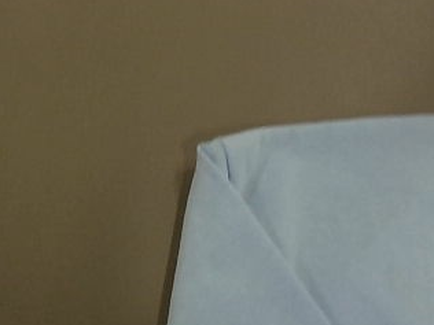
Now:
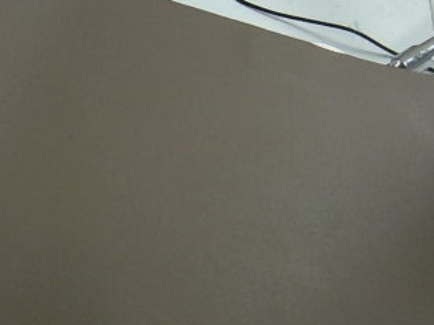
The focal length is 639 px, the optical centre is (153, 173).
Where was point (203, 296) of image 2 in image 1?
[248, 66]
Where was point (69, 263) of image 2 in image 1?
[132, 37]
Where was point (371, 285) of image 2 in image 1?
[402, 63]
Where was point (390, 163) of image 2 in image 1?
out of view
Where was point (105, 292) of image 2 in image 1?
[162, 60]
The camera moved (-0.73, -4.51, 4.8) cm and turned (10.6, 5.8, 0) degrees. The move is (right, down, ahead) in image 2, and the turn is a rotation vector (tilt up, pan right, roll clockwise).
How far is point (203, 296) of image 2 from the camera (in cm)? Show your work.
Match in image 1: (248, 66)
Lens distortion: small
With the camera's turn undone = (248, 66) rotated by (-10.6, -5.8, 0) degrees = (182, 186)
Shift in y = 186 - 296 = -110 px
Pixels from centre = 186 - 173 = 13 px
Depth = (focal length × move down - pixels from centre × move ahead) / shift = (639 × (-4.51) - 13 × 4.8) / (-110) = (-2881.89 - 62.4) / (-110) = -2944.29 / (-110) = 26.8 cm
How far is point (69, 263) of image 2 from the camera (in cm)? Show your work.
Match in image 1: (132, 37)
Lens distortion: small
With the camera's turn undone = (132, 37) rotated by (-10.6, -5.8, 0) degrees = (68, 157)
Shift in y = 157 - 263 = -106 px
Pixels from centre = 157 - 173 = -16 px
Depth = (focal length × move down - pixels from centre × move ahead) / shift = (639 × (-4.51) - (-16) × 4.8) / (-106) = (-2881.89 - (-76.8)) / (-106) = -2805.09 / (-106) = 26.5 cm
